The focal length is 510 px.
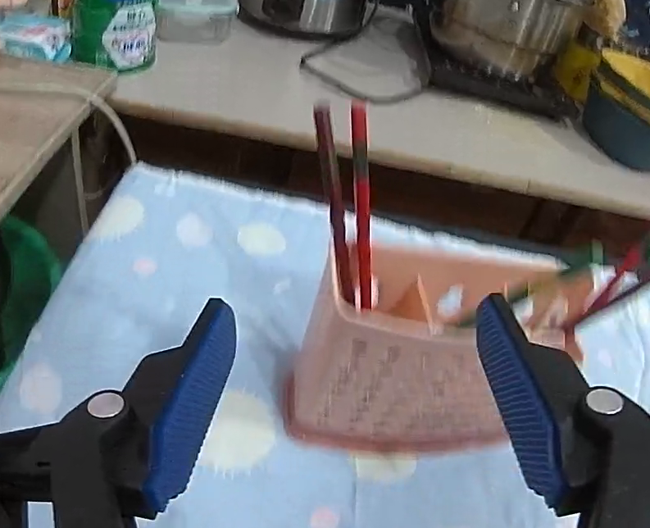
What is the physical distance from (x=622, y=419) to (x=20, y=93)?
62.9cm

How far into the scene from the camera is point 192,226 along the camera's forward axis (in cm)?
46.8

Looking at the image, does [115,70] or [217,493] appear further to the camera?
[115,70]

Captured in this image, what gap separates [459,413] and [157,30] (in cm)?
69.4

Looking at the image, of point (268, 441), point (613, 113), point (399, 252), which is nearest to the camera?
point (399, 252)

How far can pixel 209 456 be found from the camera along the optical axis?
0.320 metres

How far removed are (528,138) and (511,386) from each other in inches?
28.56

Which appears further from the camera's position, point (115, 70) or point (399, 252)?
point (115, 70)

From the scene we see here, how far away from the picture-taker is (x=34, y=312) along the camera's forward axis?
62.8 cm

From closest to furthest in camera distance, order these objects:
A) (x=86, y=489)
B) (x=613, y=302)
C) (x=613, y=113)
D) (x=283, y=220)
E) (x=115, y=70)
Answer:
(x=86, y=489) → (x=613, y=302) → (x=283, y=220) → (x=115, y=70) → (x=613, y=113)

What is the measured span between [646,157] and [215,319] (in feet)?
2.764

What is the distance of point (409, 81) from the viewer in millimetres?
788

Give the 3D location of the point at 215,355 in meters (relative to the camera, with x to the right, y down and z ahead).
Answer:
(-0.025, 0.021, 0.113)

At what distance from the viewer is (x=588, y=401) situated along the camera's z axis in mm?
77

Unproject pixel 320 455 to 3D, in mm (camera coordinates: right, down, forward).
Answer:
(-4, 136, 339)

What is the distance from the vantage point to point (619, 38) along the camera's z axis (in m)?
0.853

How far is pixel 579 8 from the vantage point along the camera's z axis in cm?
67.7

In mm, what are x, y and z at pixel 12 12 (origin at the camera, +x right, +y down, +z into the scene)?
(-513, -372, 621)

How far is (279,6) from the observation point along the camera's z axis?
76.2 centimetres

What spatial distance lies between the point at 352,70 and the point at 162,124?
0.323m

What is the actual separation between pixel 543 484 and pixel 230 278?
0.380 m

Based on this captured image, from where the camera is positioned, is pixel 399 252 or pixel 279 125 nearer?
pixel 399 252

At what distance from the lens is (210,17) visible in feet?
2.307
